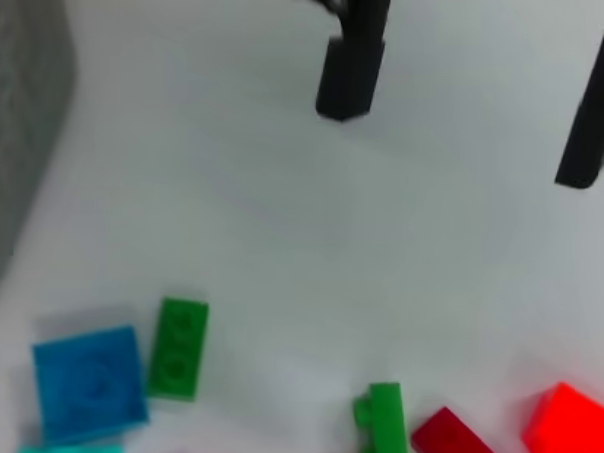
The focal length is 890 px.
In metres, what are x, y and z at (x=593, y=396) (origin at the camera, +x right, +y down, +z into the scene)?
(0.095, 0.056, 0.293)

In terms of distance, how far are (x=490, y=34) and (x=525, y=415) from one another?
0.143 metres

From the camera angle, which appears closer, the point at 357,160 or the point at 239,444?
the point at 239,444

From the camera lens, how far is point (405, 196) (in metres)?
0.313

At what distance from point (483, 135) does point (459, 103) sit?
0.015 m

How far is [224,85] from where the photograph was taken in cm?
32.4

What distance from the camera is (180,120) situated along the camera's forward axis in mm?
318

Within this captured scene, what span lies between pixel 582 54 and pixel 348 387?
0.513 ft

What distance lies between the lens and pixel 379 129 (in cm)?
32.2

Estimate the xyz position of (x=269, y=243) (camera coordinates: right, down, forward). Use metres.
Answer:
(-0.011, 0.006, 0.303)

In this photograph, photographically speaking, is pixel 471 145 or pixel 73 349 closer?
pixel 73 349

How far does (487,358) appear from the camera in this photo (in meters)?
0.294

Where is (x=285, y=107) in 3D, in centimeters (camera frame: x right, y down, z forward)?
(-0.6, -4.3, 32.3)

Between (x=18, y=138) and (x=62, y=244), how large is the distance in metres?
0.046

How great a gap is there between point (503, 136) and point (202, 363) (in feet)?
0.445

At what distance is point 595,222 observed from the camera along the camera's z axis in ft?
1.035

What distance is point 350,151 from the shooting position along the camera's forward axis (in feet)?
1.044

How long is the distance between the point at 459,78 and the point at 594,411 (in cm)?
12.9

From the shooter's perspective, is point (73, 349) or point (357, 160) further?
point (357, 160)

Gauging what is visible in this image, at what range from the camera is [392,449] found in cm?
26.7

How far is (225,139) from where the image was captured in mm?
316
